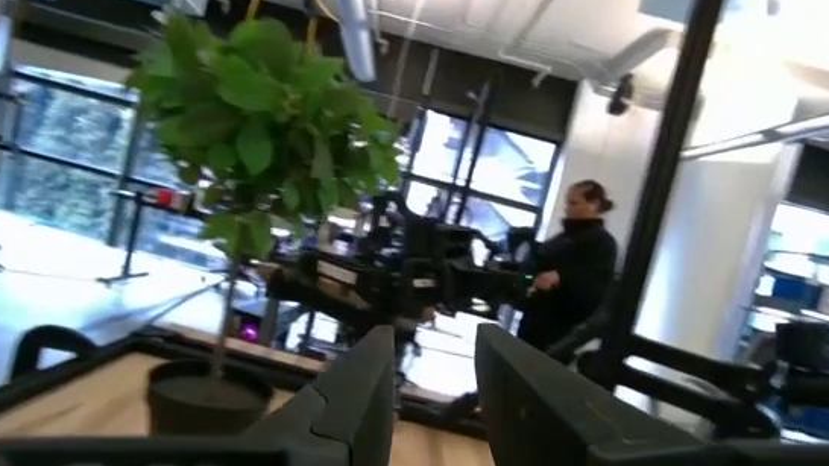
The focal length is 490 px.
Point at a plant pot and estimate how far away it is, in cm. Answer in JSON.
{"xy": [201, 406], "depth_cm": 42.7}
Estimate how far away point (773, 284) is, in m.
3.91
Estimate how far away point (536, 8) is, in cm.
368.5
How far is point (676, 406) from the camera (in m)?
0.83
